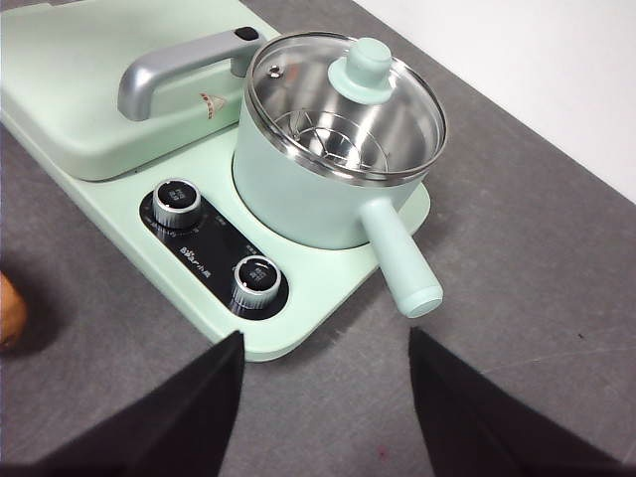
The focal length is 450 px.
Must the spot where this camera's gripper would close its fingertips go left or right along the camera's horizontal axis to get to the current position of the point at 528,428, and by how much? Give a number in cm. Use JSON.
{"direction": "right", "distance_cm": 3.2}

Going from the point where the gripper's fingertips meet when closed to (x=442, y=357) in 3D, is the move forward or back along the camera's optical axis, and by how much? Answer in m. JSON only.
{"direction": "back", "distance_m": 0.021}

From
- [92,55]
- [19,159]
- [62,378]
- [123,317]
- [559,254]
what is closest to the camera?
[62,378]

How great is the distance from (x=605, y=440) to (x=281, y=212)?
35.6 centimetres

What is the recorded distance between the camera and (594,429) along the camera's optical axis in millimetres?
407

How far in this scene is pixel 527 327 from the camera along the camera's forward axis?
1.492 ft

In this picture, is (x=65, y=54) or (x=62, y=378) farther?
(x=65, y=54)

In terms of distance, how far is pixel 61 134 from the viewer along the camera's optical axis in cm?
31.7

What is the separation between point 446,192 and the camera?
54.2cm

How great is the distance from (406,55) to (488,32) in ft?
0.396

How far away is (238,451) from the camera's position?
1.024 ft

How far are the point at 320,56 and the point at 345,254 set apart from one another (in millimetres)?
163

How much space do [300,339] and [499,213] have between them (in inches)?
13.39

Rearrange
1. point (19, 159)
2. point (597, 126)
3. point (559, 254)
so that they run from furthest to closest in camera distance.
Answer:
point (597, 126) → point (559, 254) → point (19, 159)

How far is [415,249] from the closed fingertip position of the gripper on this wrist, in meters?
0.191

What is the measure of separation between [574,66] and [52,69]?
614 millimetres

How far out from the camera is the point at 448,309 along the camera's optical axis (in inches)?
17.28

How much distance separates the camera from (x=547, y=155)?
65.3cm

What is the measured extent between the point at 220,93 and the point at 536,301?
1.247 ft

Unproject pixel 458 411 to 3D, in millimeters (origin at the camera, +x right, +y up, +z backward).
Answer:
(25, -33, -86)

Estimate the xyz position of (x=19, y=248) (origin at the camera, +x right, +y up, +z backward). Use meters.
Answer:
(-0.237, -0.009, -0.348)

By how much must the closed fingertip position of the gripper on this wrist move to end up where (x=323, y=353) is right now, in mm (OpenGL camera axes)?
(-3, -67, -250)

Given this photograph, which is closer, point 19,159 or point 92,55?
point 92,55

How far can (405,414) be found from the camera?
0.363 meters

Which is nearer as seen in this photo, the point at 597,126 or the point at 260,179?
the point at 260,179

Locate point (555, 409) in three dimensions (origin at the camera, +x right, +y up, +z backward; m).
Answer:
(0.207, -0.157, -0.407)

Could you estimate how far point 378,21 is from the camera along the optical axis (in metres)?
0.741
